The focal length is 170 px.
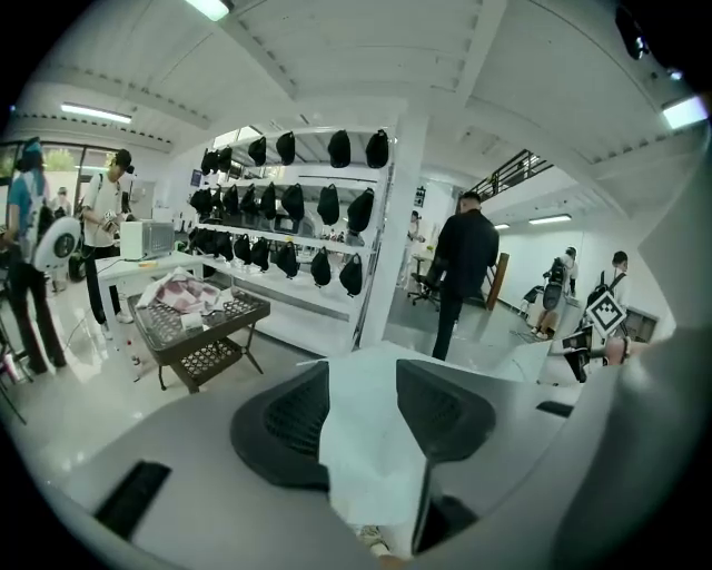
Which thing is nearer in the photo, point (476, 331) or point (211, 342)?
point (211, 342)

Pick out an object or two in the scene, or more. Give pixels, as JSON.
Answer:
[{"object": "cloth", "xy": [373, 445]}]

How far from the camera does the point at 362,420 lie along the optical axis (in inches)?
14.16

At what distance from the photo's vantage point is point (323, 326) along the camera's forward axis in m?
1.676

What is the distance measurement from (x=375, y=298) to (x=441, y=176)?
7.016 meters

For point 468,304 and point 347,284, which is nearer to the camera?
point 347,284

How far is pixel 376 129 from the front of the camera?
0.873 meters

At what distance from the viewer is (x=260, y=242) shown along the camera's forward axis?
3.811 ft

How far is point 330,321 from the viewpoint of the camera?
180.6 centimetres

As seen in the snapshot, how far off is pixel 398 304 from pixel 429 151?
20.781 feet

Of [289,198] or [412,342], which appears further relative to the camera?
[412,342]

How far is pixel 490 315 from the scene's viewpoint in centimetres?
267.3

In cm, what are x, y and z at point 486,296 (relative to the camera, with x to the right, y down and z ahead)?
(285.5, 33.4, 320.1)

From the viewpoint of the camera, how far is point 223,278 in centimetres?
209.7

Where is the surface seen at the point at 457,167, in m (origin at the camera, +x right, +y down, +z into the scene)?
(3.900, -4.468, 5.269)

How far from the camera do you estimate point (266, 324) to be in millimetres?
1481

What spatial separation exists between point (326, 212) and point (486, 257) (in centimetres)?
129.6

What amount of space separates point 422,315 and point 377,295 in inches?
36.75
